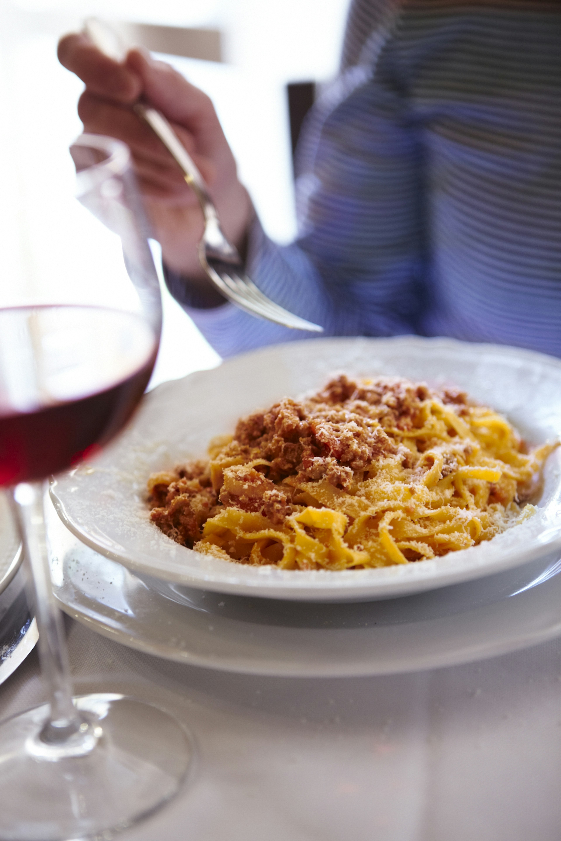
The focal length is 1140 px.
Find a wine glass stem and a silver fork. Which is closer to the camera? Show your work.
Wine glass stem: pixel (46, 618), depth: about 37.6 cm
Silver fork: pixel (213, 235), depth: about 57.3 cm
Depths: 37.6 < 57.3
Closer to the camera: wine glass stem
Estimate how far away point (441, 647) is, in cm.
39.3
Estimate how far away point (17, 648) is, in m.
0.418
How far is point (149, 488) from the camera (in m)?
0.484
